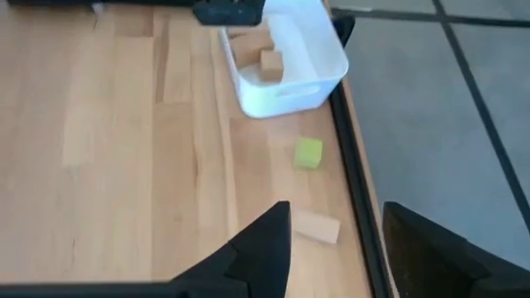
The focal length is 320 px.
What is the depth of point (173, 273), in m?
0.337
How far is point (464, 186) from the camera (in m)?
1.427
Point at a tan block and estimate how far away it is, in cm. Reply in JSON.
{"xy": [316, 226], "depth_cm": 38.7}
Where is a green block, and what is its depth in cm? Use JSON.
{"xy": [308, 152], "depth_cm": 40.2}
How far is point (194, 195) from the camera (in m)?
0.373
